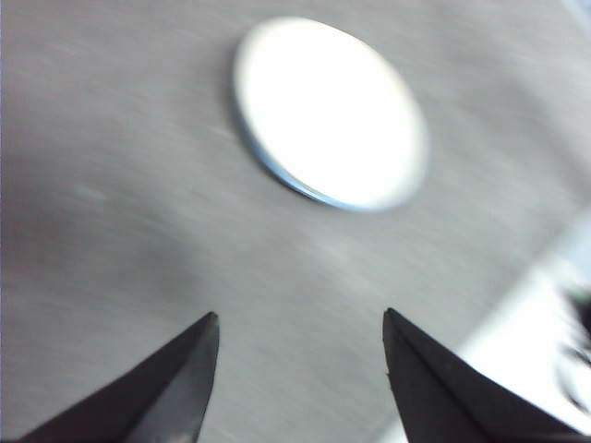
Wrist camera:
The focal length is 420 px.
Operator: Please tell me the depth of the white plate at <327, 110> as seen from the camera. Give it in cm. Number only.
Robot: 44.9
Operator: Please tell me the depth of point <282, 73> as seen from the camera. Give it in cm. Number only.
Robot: 43.5
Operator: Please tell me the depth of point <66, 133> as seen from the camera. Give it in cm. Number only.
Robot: 32.7
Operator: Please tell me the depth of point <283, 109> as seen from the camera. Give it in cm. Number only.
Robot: 42.0
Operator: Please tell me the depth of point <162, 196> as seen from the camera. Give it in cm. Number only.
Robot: 33.9
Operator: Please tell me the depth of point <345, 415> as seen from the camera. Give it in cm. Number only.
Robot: 34.0
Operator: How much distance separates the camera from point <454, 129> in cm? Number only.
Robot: 52.9
